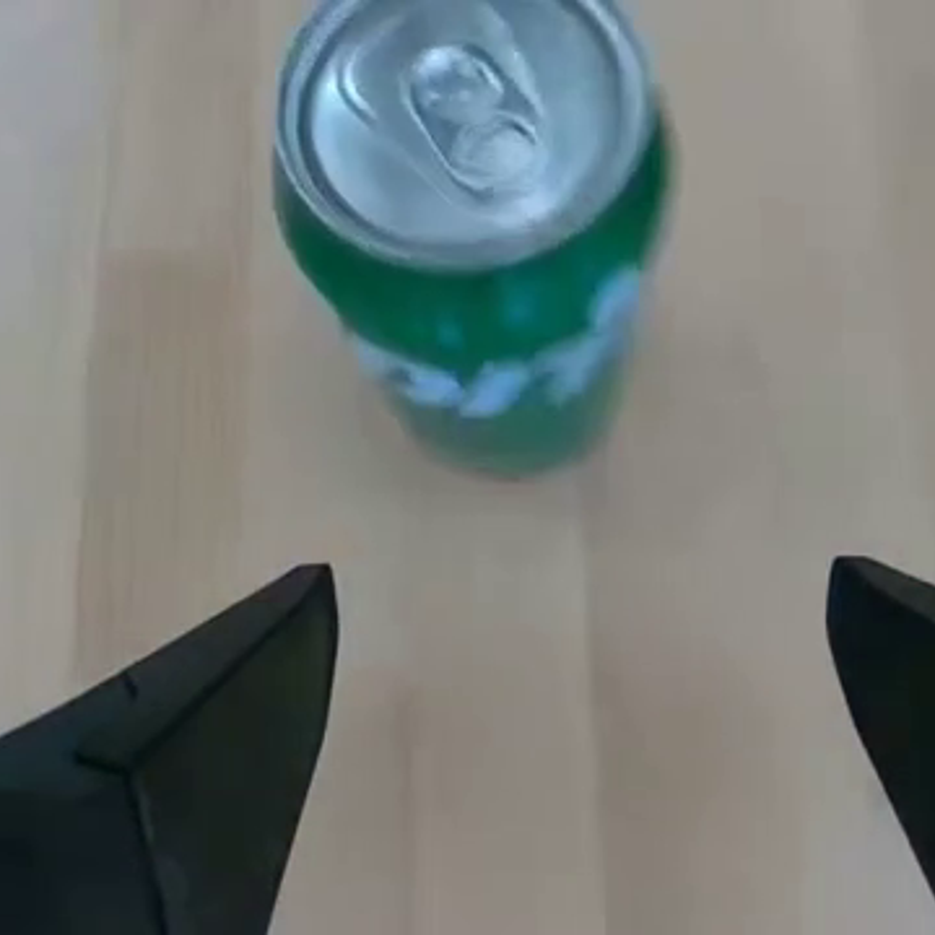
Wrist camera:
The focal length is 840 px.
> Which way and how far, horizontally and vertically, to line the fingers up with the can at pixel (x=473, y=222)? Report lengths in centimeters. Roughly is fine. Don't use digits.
Left: one centimetre; up: five centimetres.
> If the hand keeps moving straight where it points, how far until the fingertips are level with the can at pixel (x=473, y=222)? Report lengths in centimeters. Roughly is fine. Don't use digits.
Three centimetres.
